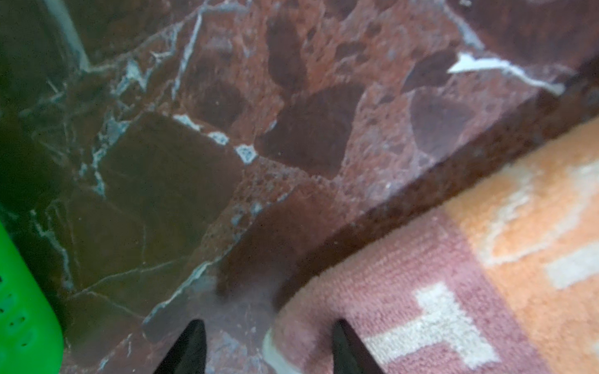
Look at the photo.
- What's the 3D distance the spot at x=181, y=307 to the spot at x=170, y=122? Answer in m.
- Approximately 0.067 metres.
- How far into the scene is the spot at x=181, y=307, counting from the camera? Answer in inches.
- 4.1 inches, roughly.
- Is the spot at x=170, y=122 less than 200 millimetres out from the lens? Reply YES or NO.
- YES
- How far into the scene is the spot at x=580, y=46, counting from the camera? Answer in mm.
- Roughly 72 millimetres from the viewpoint.
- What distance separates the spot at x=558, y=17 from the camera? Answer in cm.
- About 7.0 centimetres from the camera.
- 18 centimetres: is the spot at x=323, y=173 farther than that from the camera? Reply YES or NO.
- NO
